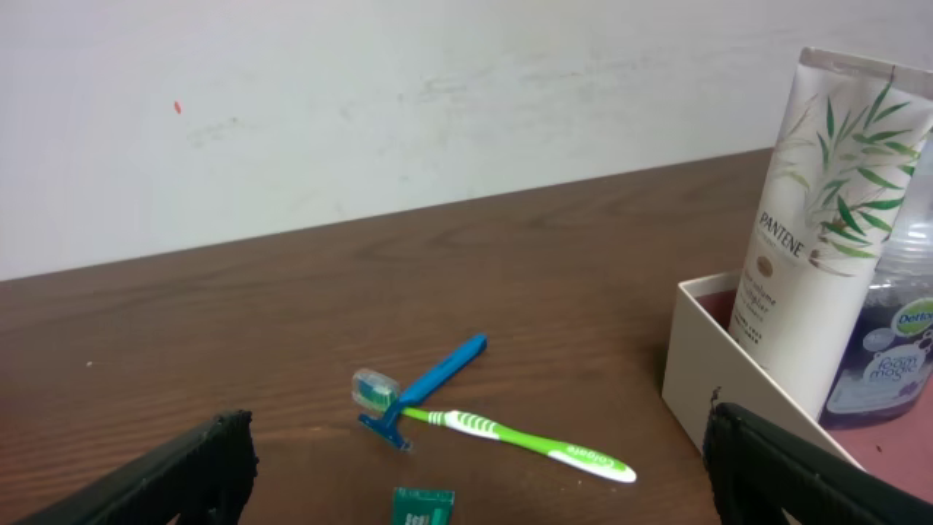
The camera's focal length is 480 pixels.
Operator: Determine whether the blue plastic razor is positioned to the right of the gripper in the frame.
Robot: No
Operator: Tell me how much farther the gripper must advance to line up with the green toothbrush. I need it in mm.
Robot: Approx. 178 mm
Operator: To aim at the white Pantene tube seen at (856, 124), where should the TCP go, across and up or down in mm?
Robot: 143 mm right, 42 mm up
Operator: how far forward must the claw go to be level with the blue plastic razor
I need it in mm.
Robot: Approx. 207 mm
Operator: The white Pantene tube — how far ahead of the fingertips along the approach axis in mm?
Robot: Approx. 108 mm
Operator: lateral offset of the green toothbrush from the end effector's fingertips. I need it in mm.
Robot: 65 mm left
